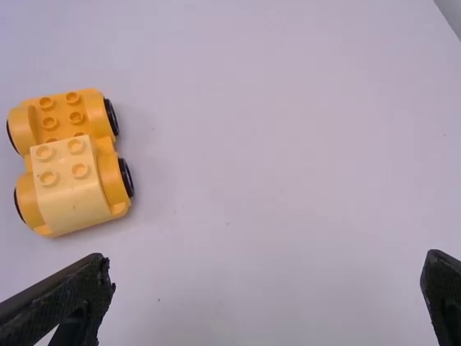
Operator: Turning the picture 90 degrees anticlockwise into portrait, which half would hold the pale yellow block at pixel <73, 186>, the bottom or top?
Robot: bottom
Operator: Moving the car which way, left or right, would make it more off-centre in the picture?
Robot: left
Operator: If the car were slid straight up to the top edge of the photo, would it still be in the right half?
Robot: no
